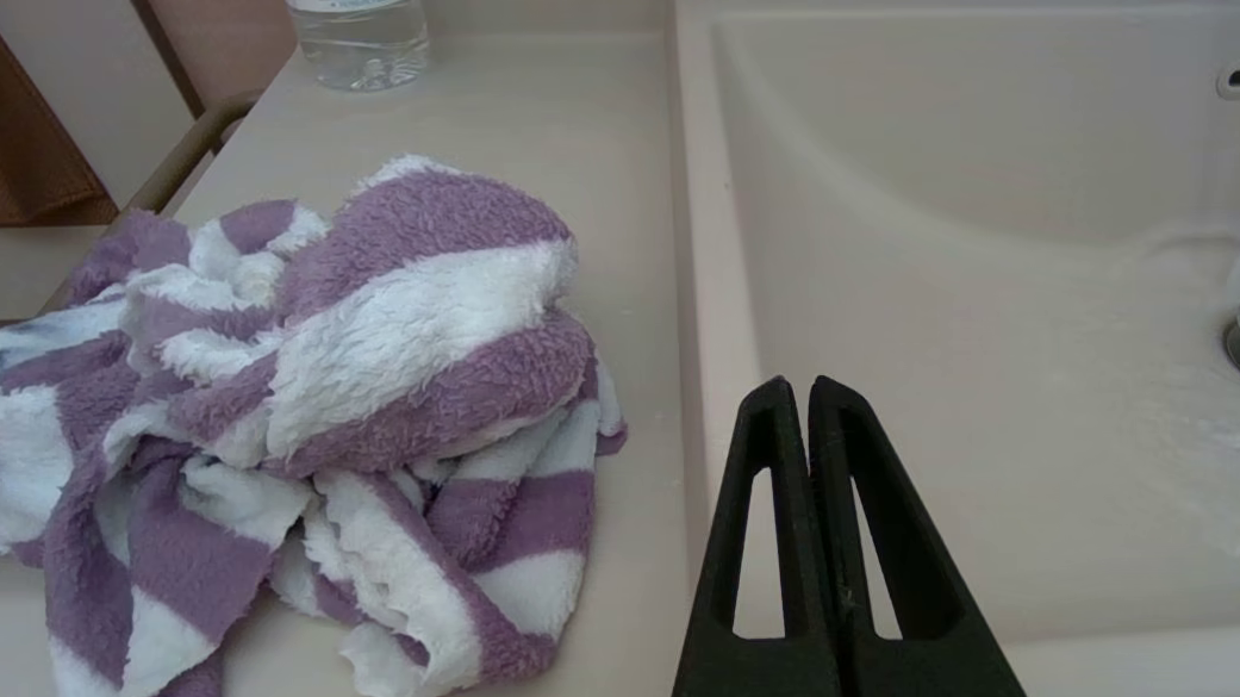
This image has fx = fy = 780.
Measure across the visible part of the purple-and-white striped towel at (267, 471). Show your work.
Real size ≈ 14.7 cm
Opposite edges: (42, 566), (588, 337)
Size in pixels = sqrt((588 - 42)^2 + (566 - 337)^2) = 592 px
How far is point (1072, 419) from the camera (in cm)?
35.4
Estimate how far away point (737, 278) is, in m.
0.223
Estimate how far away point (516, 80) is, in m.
0.448
